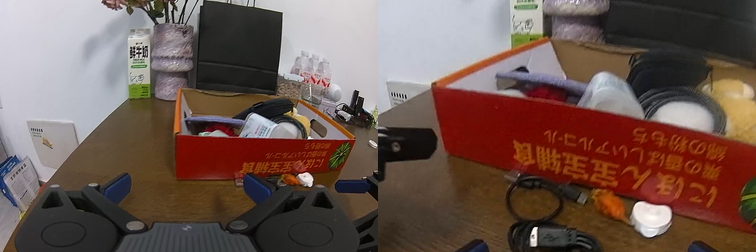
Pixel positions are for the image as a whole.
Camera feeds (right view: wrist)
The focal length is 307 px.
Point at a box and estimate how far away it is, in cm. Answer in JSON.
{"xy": [629, 154], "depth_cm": 20.1}
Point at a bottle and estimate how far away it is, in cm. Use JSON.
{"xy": [609, 93], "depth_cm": 22.5}
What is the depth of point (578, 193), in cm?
22.6
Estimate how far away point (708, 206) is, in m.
0.201
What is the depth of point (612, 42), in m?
0.509
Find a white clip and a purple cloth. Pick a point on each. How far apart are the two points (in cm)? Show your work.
White clip: at (651, 216), depth ≈ 20.2 cm
Purple cloth: at (539, 78), depth ≈ 28.9 cm
Offset in the image plane ≈ 15.2 cm
Depth offset = 28.9 − 20.2 = 8.7 cm
Distance = √(offset in the image plane² + depth offset²) = √(15.2² + 8.7²) = 17.5 cm
